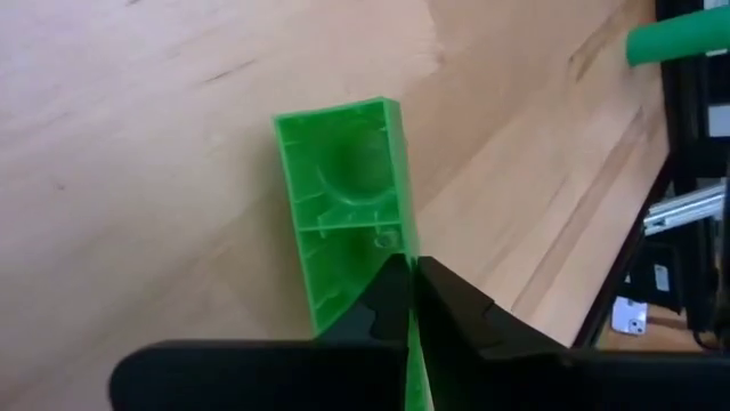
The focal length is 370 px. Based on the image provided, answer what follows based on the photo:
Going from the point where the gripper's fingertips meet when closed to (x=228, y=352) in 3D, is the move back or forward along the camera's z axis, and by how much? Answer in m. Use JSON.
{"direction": "back", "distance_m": 0.075}

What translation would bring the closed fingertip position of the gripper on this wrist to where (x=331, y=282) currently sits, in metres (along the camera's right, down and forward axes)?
(-0.021, 0.003, 0.002)

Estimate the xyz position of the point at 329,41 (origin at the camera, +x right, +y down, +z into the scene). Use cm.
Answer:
(-1.4, -5.8, 12.7)

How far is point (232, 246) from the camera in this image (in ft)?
0.366

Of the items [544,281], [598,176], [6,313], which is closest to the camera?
[6,313]

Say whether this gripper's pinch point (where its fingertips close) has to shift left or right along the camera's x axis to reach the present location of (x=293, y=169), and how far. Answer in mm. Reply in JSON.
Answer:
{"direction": "left", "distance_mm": 31}

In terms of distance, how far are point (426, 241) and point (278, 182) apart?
75 millimetres

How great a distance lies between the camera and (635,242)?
0.354 meters

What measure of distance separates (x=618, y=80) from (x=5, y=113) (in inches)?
14.28

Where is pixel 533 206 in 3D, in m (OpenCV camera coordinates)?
(0.100, -0.002, 0.223)

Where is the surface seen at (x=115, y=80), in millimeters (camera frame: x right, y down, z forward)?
(-62, -32, 90)

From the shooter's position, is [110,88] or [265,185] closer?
[110,88]

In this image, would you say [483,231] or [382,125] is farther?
[483,231]

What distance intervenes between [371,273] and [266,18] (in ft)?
0.278

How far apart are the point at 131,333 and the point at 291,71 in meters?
0.089

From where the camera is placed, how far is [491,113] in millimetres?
188

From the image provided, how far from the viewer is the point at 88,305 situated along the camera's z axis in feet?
0.297

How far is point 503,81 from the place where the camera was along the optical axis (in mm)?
193

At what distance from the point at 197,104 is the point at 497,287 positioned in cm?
17.4

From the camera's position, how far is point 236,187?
0.111m

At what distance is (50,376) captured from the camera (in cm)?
8.7

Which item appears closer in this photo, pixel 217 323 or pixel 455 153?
pixel 217 323

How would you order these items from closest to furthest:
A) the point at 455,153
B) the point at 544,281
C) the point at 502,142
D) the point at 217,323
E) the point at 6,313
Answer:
the point at 6,313 → the point at 217,323 → the point at 455,153 → the point at 502,142 → the point at 544,281

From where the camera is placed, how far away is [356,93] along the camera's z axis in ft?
0.444

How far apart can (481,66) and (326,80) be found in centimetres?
9.2

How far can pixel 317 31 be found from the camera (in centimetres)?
12.4

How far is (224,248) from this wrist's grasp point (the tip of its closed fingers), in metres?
0.054
